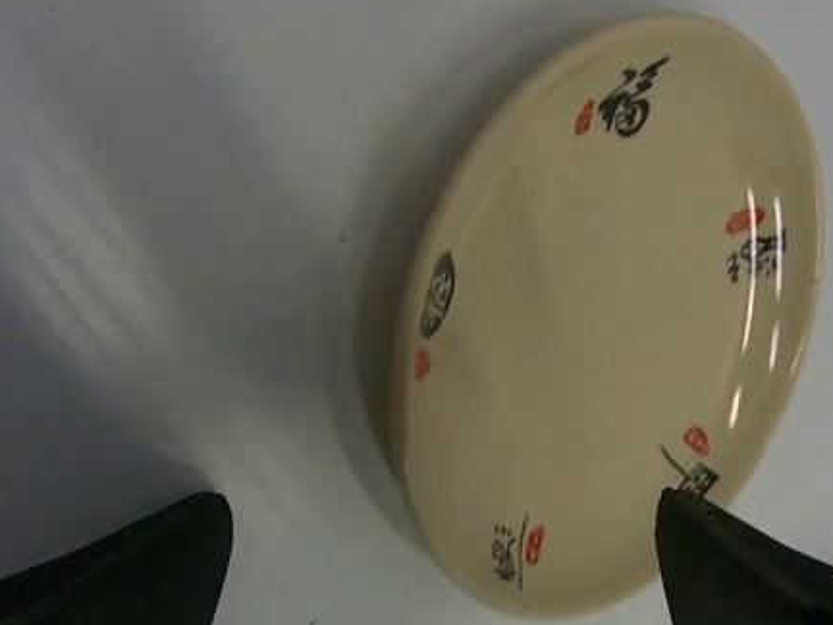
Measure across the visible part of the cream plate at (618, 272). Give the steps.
Real size ≈ 14.2 cm
Edge pixels: (508, 609), (704, 20)
Apparent size = √((704 - 508)² + (609 - 20)²) = 621 px
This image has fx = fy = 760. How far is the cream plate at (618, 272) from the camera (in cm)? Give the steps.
Distance = focal length · real size / apparent size = 760 · 14.2 / 621 = 17.4 cm
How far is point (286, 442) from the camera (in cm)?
15.2
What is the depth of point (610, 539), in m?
0.209
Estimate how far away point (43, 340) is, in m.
0.121
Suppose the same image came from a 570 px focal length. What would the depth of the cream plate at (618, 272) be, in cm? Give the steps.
Distance = focal length · real size / apparent size = 570 · 14.2 / 621 = 13.0 cm
